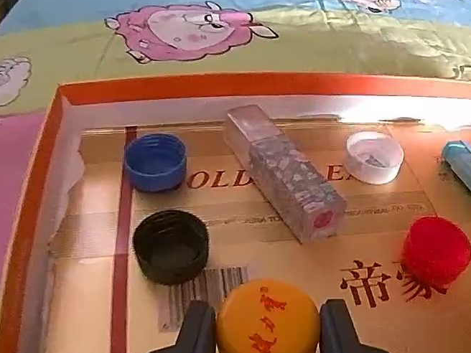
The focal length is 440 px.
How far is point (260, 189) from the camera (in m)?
0.209
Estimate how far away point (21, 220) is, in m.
0.149
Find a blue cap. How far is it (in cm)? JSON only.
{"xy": [151, 162], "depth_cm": 20.3}
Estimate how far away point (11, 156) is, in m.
0.211
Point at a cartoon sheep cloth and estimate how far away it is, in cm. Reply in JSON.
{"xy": [156, 33], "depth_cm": 31.5}
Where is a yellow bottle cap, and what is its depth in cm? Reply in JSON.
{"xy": [267, 321], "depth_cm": 11.7}
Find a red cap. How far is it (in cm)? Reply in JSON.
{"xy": [435, 253], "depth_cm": 17.6}
